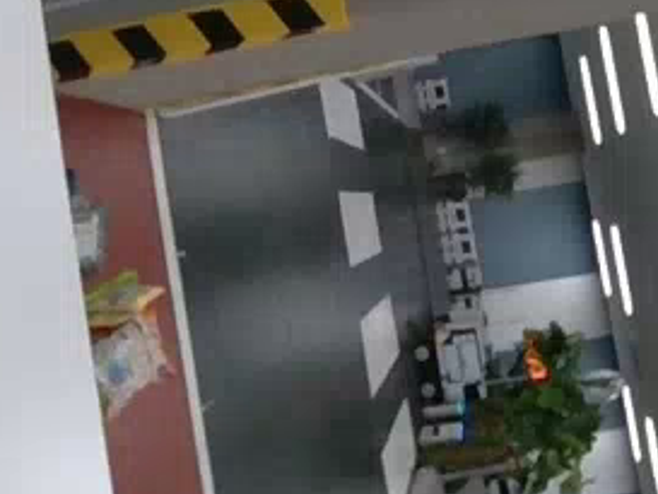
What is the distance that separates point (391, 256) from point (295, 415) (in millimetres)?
4704

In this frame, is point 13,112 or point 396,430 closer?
point 13,112

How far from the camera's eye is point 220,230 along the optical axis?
12.247 ft

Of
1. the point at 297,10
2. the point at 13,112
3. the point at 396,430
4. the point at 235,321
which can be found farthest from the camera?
the point at 396,430

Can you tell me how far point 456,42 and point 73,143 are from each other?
3.573 ft

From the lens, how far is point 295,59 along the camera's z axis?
2517 mm

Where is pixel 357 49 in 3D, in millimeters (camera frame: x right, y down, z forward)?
(78, -528, 2492)

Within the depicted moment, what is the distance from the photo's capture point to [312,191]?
227.60 inches

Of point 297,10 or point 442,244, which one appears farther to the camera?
point 442,244

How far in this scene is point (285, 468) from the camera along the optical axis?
163.14 inches

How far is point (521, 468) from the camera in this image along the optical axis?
29.042 ft

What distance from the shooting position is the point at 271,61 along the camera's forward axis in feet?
8.11

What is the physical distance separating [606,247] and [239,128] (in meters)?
7.91

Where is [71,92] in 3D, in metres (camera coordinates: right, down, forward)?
(-0.679, -0.408, 2.470)

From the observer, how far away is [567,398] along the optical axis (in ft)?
31.03

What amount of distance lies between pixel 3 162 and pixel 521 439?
356.28 inches

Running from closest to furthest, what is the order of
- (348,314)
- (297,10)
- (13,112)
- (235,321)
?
1. (13,112)
2. (297,10)
3. (235,321)
4. (348,314)

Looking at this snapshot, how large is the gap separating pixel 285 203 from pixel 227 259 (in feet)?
4.13

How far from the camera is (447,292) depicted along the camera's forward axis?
37.366ft

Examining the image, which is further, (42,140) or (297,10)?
(297,10)

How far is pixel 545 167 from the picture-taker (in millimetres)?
11200

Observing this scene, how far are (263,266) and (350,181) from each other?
3.07 metres

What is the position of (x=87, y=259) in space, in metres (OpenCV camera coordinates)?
(-0.542, 0.025, 2.146)
